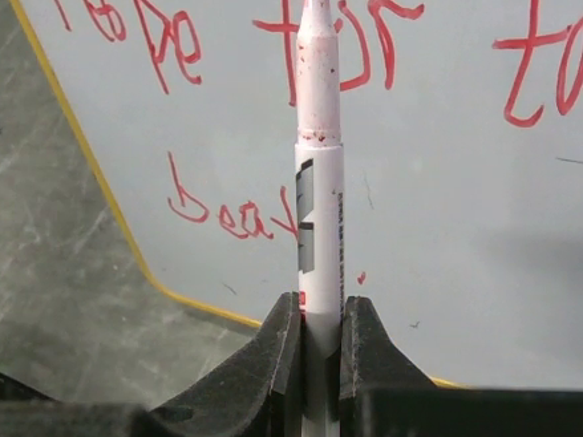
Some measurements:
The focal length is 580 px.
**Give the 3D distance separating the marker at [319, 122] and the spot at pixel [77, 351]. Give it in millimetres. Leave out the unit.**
437

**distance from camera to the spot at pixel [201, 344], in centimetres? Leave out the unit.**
44.2

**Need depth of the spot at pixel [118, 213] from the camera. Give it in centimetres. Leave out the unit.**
39.7

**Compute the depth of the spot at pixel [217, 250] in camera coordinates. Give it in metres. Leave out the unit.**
0.366

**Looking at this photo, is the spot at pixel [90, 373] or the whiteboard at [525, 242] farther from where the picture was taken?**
spot at pixel [90, 373]

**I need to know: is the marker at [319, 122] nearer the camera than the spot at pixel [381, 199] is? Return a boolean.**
True

